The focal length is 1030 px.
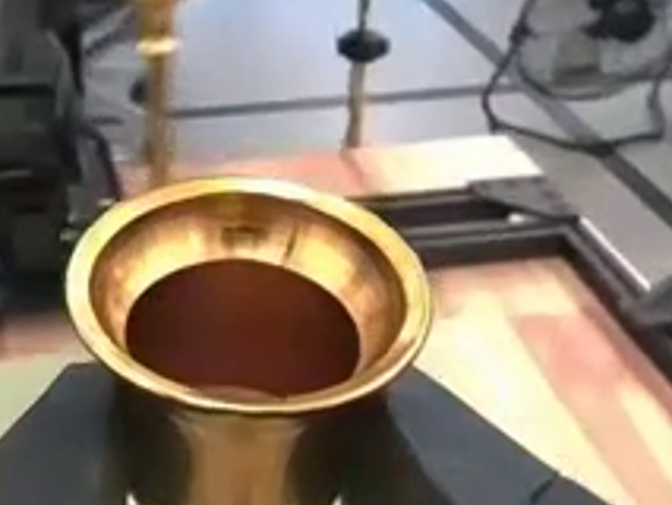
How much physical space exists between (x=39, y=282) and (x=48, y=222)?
0.137 ft

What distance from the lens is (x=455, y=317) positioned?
27.03 inches

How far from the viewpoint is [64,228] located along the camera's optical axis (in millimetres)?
653

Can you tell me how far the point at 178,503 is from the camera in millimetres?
98

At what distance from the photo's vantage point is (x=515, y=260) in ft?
2.45

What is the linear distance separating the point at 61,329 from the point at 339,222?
1.829 ft

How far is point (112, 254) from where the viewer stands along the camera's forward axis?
10.4 centimetres

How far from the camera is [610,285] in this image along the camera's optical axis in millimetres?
703

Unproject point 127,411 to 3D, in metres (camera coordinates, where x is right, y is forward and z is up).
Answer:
(-0.020, 0.094, -0.015)

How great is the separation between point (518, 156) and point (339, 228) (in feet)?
2.57

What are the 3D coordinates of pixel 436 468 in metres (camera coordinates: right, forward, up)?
(0.007, 0.080, -0.016)

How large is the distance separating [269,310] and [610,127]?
294.3 centimetres

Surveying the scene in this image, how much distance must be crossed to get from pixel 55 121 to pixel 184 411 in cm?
52.9

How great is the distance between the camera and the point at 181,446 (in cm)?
9.3

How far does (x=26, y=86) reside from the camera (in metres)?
0.59

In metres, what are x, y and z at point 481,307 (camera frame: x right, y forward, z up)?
(0.089, 0.695, -0.035)

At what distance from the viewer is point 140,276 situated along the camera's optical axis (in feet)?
0.35
